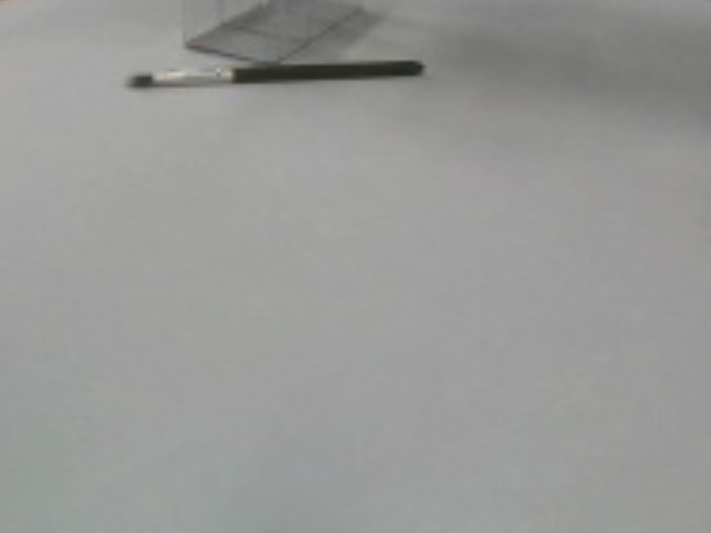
Please tell me whether point (393, 24) or point (674, 222) is farther from the camera. Answer in a sentence. Answer: It would be point (393, 24).
Please tell me whether point (431, 196) or point (701, 43) is farther from the camera. Answer in a sentence. Answer: It would be point (701, 43).
Please tell me whether point (553, 20) or point (655, 218) is farther from the camera. Answer in a sentence. Answer: It would be point (553, 20).
what is distance of point (503, 409) to the camera
Give it in centimetres. Answer in a sentence. Answer: Its depth is about 23.7 cm.
